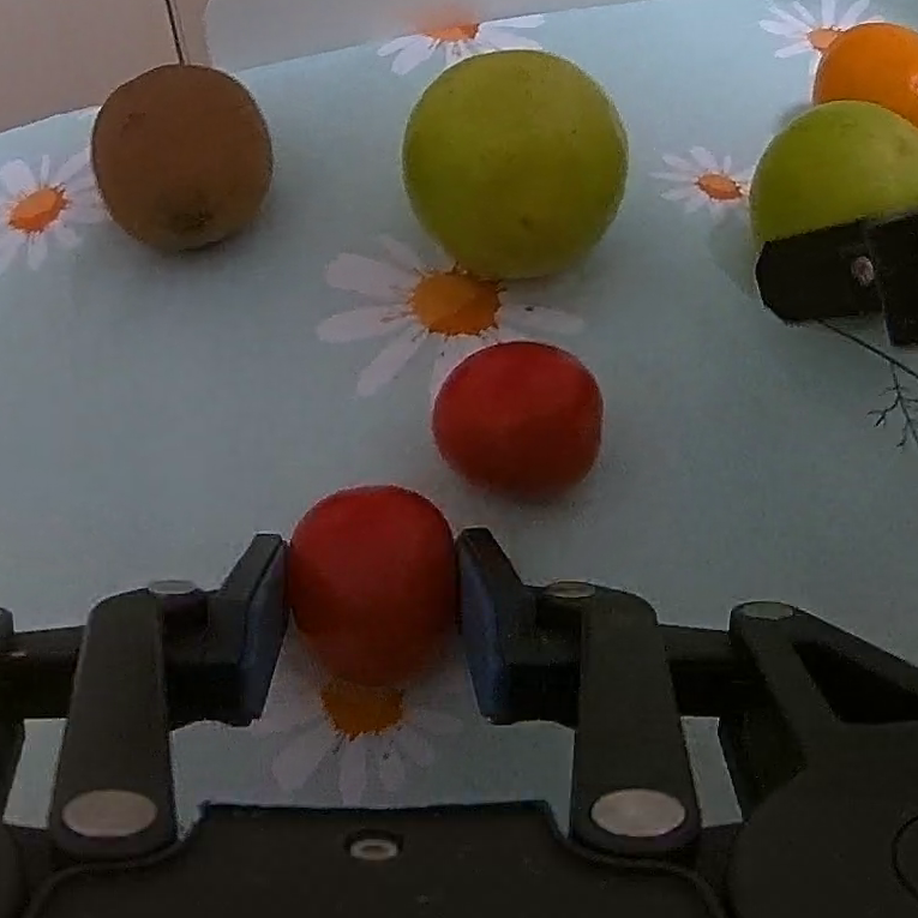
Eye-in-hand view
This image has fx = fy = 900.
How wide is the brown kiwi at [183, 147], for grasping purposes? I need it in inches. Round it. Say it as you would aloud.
two inches
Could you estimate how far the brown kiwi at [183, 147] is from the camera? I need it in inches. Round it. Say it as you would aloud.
nine inches
